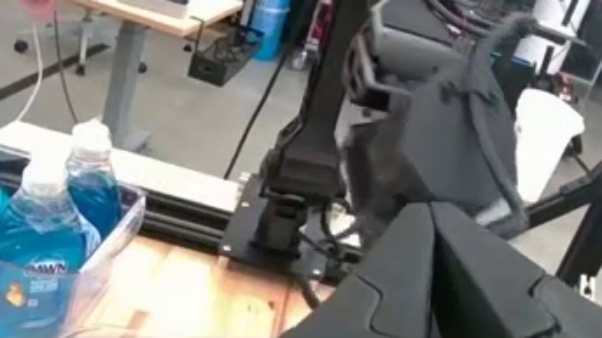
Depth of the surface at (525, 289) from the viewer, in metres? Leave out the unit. 0.068
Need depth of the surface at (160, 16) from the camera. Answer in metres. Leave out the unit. 1.818
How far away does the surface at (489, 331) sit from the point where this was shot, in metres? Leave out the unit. 0.067
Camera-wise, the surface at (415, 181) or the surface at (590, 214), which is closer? surface at (415, 181)
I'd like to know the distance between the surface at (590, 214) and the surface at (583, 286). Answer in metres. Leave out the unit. 0.091
